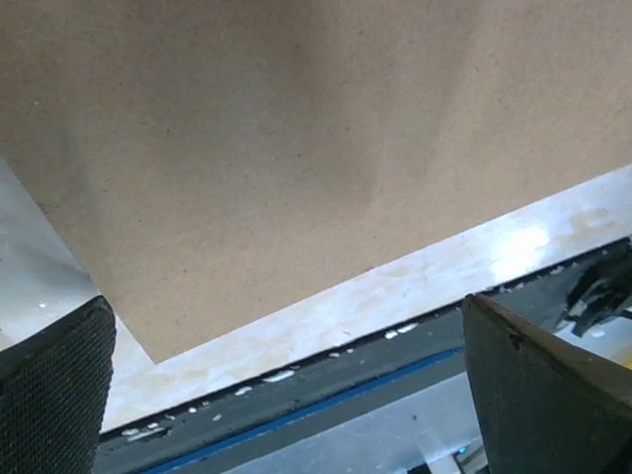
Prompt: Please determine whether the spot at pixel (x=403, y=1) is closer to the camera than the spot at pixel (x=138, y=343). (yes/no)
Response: yes

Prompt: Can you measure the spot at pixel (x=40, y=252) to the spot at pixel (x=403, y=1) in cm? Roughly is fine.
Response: 10 cm

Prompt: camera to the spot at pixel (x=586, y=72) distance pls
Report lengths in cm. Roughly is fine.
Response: 16 cm

